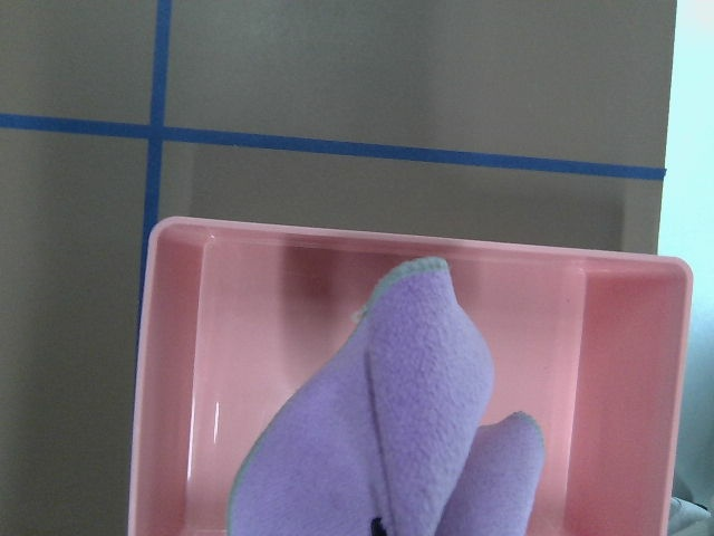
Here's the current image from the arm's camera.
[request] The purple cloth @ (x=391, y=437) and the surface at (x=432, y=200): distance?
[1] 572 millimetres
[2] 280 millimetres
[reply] [2]
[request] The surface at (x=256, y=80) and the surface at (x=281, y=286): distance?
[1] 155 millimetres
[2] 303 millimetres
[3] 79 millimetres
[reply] [1]
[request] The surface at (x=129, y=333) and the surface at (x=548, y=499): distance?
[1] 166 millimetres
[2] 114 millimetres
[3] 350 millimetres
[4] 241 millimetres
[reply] [3]
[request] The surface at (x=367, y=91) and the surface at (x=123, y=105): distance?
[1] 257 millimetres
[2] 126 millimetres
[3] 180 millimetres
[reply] [3]
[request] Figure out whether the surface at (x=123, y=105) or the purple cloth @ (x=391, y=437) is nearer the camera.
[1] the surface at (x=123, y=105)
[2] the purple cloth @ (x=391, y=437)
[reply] [2]
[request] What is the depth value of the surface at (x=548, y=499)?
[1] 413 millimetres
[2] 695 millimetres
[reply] [1]
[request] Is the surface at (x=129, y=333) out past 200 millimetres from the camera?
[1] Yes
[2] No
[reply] [1]
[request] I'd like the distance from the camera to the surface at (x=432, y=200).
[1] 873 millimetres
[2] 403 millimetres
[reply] [2]
